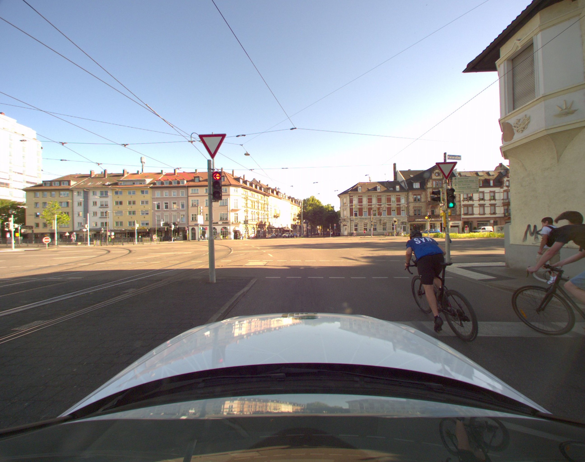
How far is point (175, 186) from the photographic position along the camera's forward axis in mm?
58021

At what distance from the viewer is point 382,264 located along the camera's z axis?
940cm

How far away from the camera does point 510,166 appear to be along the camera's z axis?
24.6 feet

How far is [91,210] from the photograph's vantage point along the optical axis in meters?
58.6

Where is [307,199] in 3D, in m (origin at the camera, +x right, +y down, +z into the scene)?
(3.56, -9.16, 68.42)

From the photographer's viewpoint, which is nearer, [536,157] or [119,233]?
[536,157]

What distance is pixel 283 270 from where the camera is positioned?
820 cm

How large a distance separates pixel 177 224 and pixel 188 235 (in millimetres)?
3988

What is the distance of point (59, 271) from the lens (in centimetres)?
900

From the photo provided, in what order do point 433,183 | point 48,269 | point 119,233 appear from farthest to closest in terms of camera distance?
point 119,233
point 433,183
point 48,269

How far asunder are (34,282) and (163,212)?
58586 millimetres

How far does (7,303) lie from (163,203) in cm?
6204

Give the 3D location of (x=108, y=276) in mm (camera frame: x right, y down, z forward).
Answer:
(-6339, 1560, 7396)

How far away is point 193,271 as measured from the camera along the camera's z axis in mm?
8122

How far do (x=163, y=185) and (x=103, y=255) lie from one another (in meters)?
48.9

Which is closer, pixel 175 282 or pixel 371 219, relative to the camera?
pixel 175 282

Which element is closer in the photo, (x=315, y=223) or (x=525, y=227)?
(x=525, y=227)

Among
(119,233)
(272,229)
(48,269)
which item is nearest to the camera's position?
(48,269)

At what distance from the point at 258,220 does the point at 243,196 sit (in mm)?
11108

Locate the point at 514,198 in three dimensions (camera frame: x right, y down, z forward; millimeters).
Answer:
(7381, -1041, 7410)

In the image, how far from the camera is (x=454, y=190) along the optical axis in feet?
28.6

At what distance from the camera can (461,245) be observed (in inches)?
735

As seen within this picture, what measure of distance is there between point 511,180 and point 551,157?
1.29 metres
